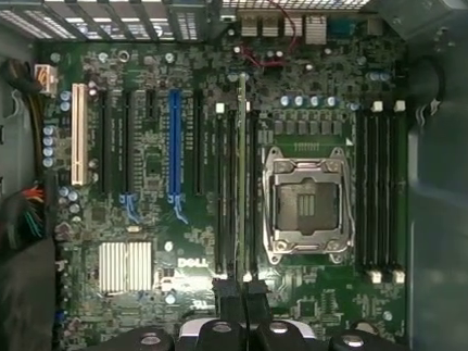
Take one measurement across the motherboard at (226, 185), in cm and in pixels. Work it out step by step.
Physical span ≈ 30.4 cm
Edge pixels: (59, 193), (405, 178)
Span in pixels = √((405 − 59)² + (193 − 178)²) = 346 px
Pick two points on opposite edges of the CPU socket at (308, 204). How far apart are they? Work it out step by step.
Physical span ≈ 8.3 cm
Edge pixels: (308, 159), (308, 253)
Span in pixels = 253 − 159 = 94 px
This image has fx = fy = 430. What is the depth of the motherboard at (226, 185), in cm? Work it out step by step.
Distance = focal length × physical span ÷ span in pixels = 430 × 30.4 ÷ 346 = 37.8 cm
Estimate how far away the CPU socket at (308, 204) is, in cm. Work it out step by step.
Distance = focal length × physical span ÷ span in pixels = 430 × 8.3 ÷ 94 = 38.0 cm
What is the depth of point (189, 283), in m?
0.37
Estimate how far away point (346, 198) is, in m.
0.38
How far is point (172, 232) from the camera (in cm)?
37.4
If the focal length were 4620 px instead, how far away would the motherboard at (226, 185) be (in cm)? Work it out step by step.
Distance = focal length × physical span ÷ span in pixels = 4620 × 30.4 ÷ 346 = 405.9 cm
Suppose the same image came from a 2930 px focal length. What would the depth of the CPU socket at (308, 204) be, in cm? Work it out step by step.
Distance = focal length × physical span ÷ span in pixels = 2930 × 8.3 ÷ 94 = 258.7 cm
